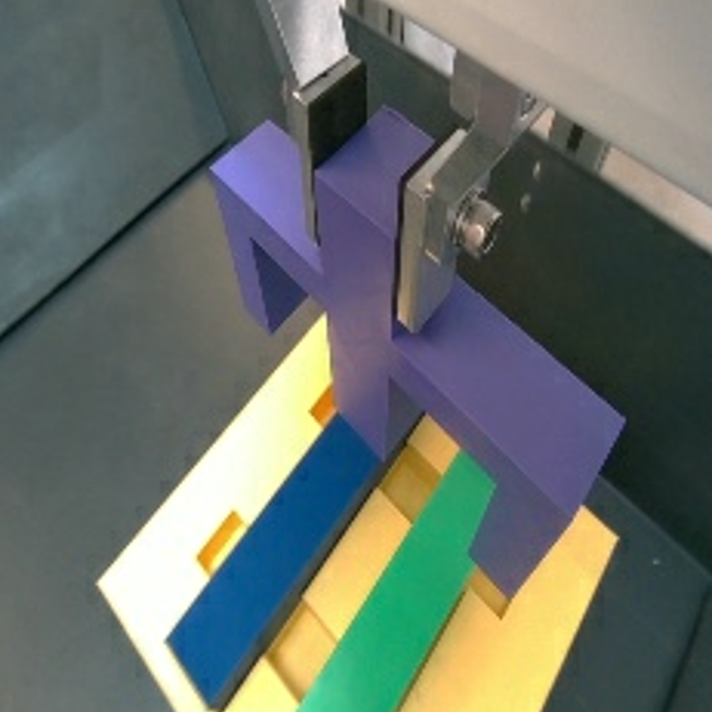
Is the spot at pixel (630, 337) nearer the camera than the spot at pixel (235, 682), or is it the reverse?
The spot at pixel (235, 682) sits closer.
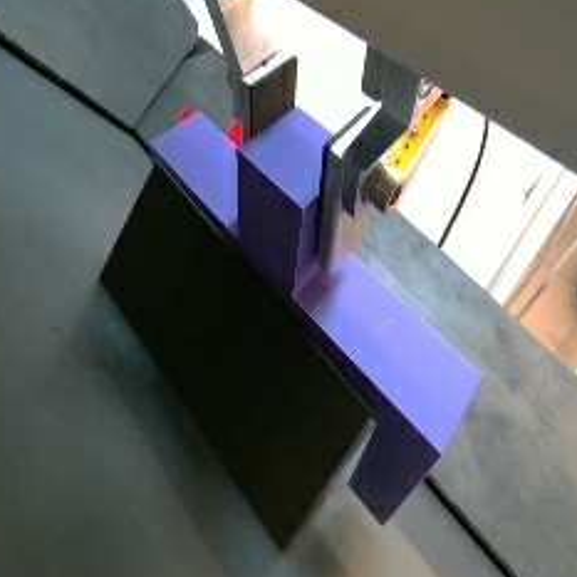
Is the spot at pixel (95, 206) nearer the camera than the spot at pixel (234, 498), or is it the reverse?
The spot at pixel (234, 498) sits closer.
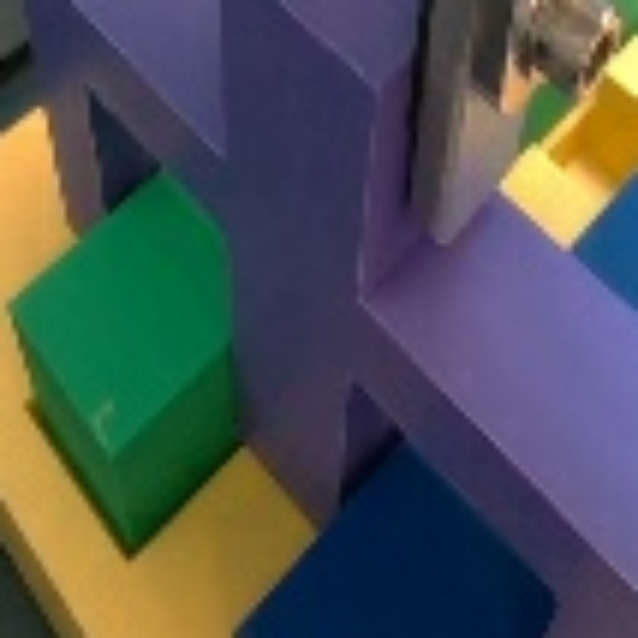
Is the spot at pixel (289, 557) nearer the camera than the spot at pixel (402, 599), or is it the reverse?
The spot at pixel (402, 599) sits closer.
